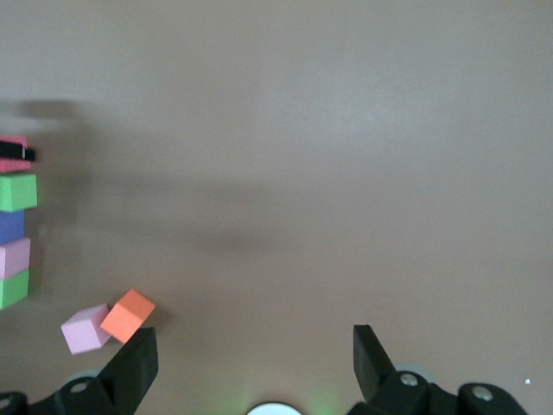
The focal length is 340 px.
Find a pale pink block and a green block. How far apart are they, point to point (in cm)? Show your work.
Pale pink block: at (83, 335), depth ≈ 62.5 cm
Green block: at (18, 186), depth ≈ 59.5 cm
Gap across the image ≈ 29.6 cm
Depth gap = 62.5 - 59.5 = 3.0 cm
Total distance = √(gap across the image² + depth gap²) = √(29.6² + 3.0²) = 29.8 cm
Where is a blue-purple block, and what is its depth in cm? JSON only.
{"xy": [12, 222], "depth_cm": 62.3}
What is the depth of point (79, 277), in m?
0.675
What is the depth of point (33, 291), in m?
0.689
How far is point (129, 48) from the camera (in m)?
0.576
